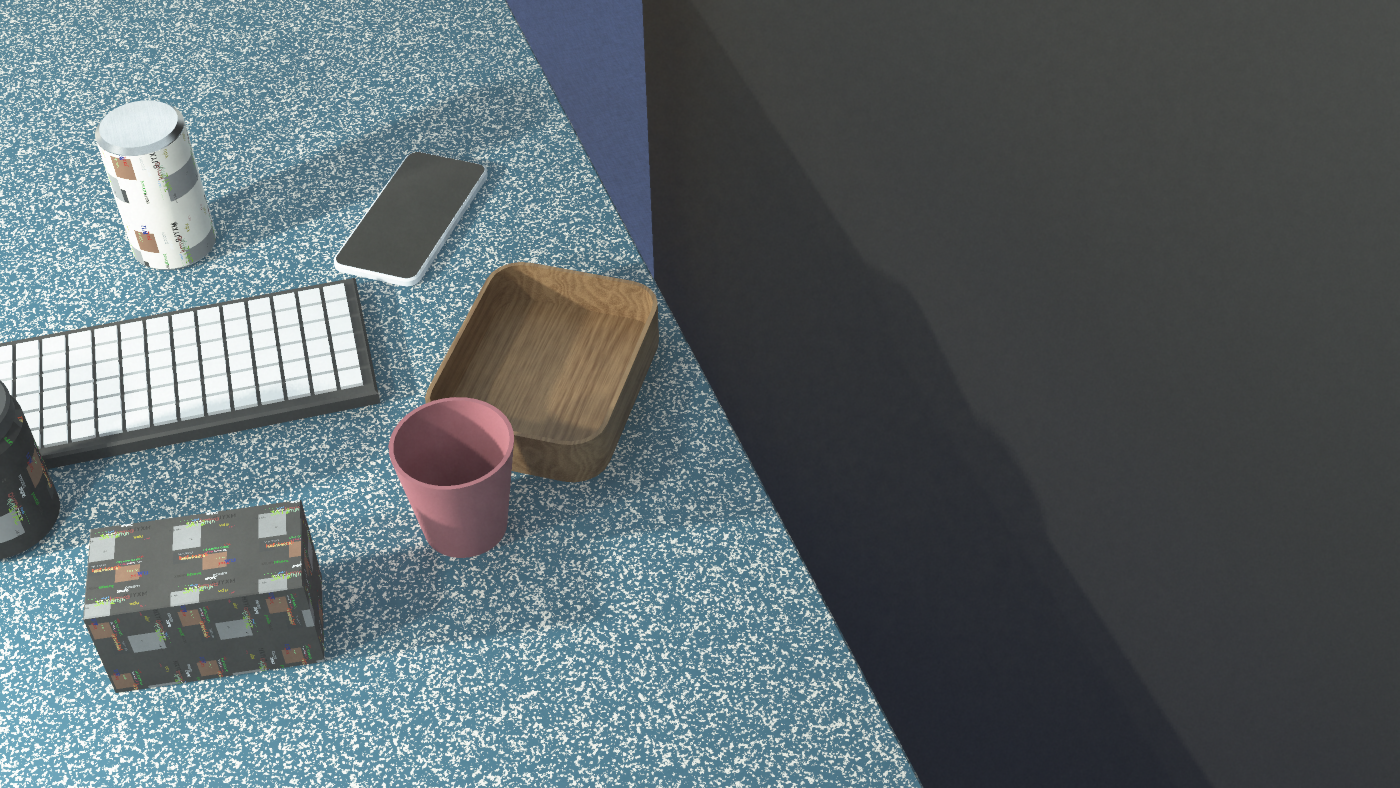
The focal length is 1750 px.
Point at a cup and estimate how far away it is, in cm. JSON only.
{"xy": [456, 458], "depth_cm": 119.4}
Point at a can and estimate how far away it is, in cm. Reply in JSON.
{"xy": [156, 184], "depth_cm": 132.0}
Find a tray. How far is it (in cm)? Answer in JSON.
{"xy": [555, 363], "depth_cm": 130.3}
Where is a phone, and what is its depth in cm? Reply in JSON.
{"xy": [411, 219], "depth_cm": 141.2}
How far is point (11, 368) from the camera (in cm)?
128.7
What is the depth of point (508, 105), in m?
1.53
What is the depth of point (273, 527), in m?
1.10
